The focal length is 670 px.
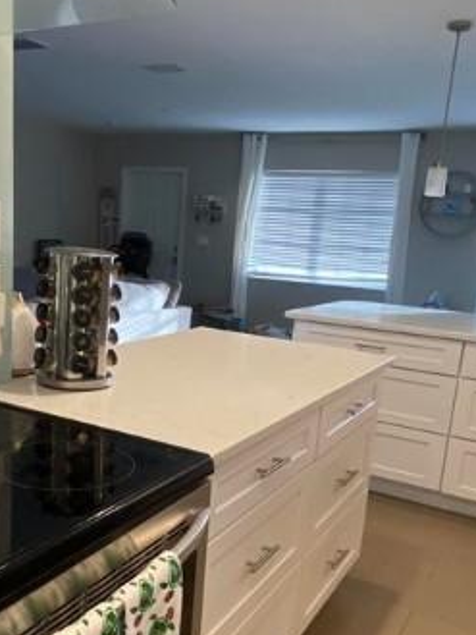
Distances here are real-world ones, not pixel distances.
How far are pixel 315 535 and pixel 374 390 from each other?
60 cm

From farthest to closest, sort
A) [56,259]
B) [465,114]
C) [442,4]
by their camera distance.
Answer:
1. [465,114]
2. [442,4]
3. [56,259]

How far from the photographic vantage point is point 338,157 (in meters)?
7.52

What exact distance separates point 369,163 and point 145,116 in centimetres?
237

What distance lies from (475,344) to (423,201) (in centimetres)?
406

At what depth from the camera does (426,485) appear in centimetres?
328

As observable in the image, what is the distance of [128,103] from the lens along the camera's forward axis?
6.20 meters

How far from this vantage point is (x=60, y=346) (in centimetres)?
149

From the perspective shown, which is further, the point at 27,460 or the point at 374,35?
the point at 374,35

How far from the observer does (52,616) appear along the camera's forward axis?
2.59 ft

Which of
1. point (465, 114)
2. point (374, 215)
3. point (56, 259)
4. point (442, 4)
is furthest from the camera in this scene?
point (374, 215)

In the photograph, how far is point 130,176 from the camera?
8.66 metres

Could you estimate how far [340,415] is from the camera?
1.89 m

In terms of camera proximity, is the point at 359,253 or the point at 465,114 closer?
the point at 465,114

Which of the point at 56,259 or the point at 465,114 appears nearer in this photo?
the point at 56,259

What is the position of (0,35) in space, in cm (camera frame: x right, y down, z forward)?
(-53, -61, 150)

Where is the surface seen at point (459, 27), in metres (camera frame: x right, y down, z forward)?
(1.06, -1.39, 3.54)

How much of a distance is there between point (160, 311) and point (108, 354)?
4.07 m

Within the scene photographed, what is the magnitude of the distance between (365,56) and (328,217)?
11.3 ft

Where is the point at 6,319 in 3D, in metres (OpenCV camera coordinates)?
(-0.54, 0.01, 1.51)

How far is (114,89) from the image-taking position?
5.59 m

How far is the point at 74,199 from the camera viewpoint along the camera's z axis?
855 cm

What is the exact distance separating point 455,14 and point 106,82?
2.83 m
